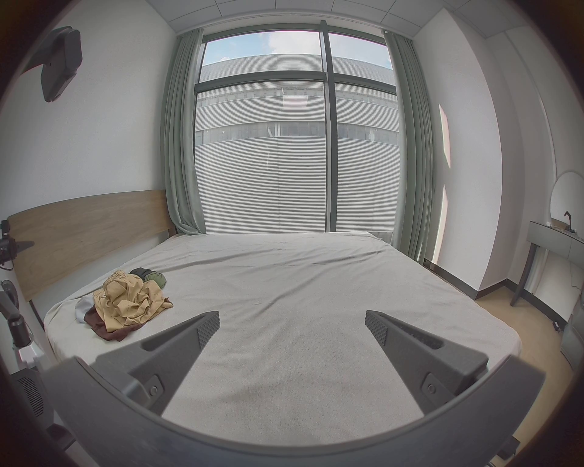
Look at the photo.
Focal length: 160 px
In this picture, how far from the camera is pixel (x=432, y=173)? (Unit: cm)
124.1
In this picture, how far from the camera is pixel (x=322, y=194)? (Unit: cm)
156.2
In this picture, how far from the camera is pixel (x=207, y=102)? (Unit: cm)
125.6
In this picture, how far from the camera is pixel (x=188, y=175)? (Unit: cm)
126.9
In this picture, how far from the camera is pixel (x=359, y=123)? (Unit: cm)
129.0
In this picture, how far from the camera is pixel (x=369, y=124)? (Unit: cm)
128.8
